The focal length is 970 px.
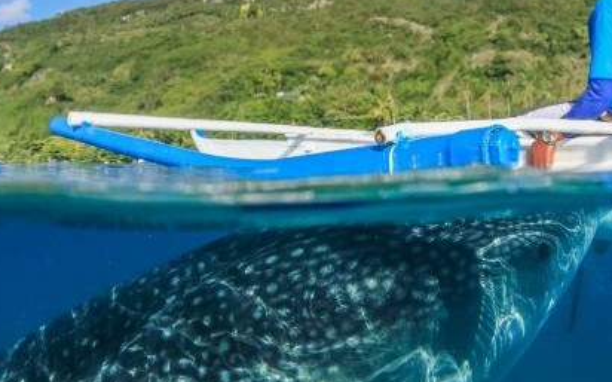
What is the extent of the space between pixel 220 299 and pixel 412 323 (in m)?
1.08

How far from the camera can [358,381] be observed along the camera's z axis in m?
5.22

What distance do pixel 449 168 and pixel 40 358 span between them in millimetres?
3456

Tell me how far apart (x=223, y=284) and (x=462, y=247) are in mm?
1444

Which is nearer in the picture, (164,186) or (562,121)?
(562,121)

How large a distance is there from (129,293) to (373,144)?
303 centimetres

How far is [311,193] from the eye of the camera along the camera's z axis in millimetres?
8794

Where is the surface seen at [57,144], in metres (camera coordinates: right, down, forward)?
(-10.44, -1.90, 41.95)

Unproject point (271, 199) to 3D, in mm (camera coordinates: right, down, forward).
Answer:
(-326, 92, 9378)

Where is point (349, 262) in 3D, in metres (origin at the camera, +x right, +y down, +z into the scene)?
(0.25, 0.41, 5.49)

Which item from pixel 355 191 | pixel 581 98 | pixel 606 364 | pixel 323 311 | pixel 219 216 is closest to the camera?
pixel 323 311

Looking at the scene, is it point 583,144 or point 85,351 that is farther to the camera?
point 583,144

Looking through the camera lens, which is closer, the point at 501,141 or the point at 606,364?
the point at 501,141

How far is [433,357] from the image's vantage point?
5387mm

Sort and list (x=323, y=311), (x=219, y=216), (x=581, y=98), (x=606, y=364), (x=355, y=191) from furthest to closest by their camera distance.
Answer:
(x=606, y=364) > (x=219, y=216) > (x=355, y=191) > (x=581, y=98) > (x=323, y=311)

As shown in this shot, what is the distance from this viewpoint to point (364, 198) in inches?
339

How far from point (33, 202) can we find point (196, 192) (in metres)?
2.49

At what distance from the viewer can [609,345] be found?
15802 millimetres

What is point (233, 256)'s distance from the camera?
5.76 meters

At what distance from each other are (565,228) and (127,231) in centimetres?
690

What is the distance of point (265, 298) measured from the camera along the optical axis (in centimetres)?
538

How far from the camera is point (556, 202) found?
7495mm

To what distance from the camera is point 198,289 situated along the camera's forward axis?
5.55 meters
